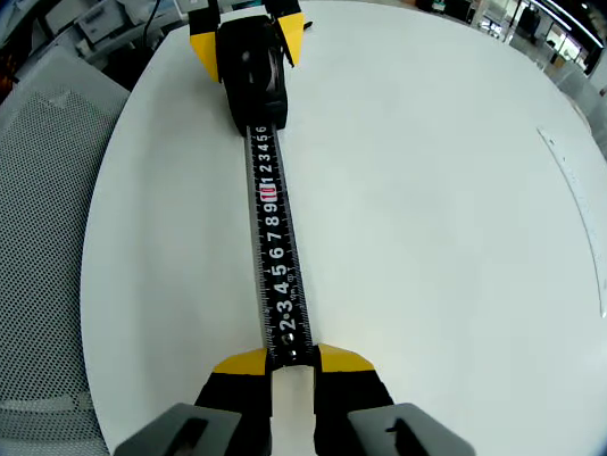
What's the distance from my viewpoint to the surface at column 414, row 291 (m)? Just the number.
0.135
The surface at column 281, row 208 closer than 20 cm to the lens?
Yes
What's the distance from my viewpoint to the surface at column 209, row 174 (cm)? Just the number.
16.9
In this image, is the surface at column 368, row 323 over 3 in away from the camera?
Yes
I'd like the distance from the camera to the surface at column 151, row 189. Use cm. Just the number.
16.7
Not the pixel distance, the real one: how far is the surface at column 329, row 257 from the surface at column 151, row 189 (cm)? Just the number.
15.0
